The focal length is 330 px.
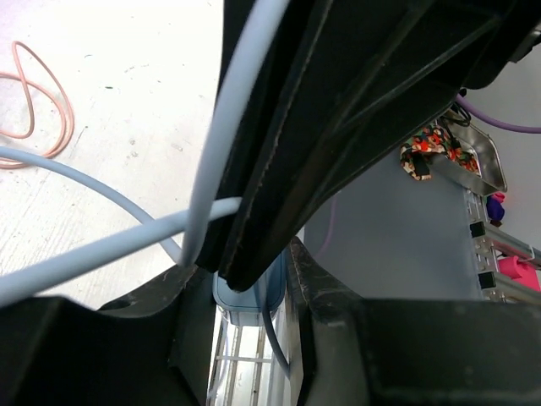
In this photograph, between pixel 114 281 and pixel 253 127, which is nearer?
pixel 253 127

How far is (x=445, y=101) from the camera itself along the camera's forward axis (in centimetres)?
8.9

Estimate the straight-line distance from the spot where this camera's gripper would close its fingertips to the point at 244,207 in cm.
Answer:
8.8

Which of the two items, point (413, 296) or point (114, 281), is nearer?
point (114, 281)

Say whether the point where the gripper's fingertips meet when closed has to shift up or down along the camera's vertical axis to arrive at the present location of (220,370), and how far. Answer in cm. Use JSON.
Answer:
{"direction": "down", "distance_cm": 15.2}

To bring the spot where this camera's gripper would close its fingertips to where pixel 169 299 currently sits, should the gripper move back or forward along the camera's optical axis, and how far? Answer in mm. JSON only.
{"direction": "back", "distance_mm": 73}

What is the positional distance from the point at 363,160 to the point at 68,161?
33.4cm

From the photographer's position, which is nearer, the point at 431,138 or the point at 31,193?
the point at 31,193

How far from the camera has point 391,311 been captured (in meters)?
0.03

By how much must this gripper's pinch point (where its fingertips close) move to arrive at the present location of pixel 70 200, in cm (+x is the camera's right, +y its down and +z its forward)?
(-18.3, -2.3, 17.1)

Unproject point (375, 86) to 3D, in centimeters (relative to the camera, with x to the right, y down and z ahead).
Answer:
(2.1, -2.3, 6.3)

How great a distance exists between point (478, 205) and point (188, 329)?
0.84m

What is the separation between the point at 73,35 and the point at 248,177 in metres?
0.44

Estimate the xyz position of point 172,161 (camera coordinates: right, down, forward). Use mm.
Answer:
(-109, -52, 392)

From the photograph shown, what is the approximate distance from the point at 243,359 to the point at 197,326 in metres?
0.29

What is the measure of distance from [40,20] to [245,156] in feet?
1.46

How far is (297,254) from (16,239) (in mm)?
285

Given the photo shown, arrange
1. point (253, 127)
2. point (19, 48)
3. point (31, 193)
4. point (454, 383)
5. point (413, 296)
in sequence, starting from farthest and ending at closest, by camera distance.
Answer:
point (413, 296) → point (19, 48) → point (31, 193) → point (253, 127) → point (454, 383)

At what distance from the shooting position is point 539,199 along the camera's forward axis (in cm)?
88.9

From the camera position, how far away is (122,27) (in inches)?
16.72

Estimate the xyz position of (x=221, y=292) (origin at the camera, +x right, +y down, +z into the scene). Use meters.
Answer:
(-0.016, 0.032, 0.123)

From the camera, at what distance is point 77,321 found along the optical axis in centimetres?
3.9

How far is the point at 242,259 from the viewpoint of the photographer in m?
0.07

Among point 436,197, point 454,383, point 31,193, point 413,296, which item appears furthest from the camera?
point 436,197

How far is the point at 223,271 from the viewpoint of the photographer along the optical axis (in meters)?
0.07

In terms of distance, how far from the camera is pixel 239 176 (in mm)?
62

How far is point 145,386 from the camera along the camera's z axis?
61 millimetres
